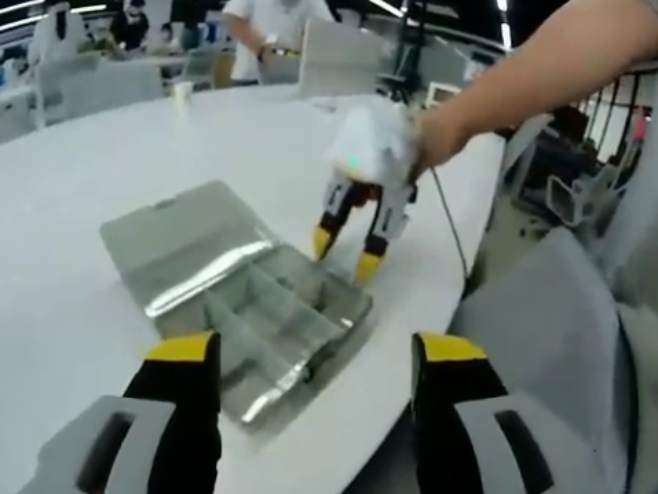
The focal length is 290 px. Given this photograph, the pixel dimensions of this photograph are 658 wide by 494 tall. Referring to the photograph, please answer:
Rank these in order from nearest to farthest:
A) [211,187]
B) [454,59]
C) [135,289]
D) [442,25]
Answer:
1. [135,289]
2. [211,187]
3. [442,25]
4. [454,59]

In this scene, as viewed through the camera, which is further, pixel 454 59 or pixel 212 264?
pixel 454 59

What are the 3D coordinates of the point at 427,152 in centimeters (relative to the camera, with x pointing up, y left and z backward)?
(9.6, -10.4, -28.1)

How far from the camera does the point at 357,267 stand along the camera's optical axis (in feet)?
1.080

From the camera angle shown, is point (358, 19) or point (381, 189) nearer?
point (381, 189)

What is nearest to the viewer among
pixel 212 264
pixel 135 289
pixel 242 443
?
pixel 242 443

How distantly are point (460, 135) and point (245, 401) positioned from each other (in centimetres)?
33.1

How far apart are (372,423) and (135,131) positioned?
0.826m

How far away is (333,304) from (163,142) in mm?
579

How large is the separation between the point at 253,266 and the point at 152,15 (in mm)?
4696

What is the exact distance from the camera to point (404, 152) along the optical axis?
0.219m

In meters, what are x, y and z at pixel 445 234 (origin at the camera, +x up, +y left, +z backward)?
(0.017, -0.200, -0.474)

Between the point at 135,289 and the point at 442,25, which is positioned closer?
the point at 135,289

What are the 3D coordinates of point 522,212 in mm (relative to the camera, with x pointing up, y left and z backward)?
(285, -1975, -2493)

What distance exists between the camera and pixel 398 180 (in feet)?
0.835

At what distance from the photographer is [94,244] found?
0.985 feet

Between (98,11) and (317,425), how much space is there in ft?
17.635

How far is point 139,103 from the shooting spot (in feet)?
2.795

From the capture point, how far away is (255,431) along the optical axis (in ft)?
0.645

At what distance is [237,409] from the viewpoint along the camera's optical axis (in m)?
0.206

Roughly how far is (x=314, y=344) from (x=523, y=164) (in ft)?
9.721

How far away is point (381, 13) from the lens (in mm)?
3803

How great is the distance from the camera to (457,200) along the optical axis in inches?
23.41
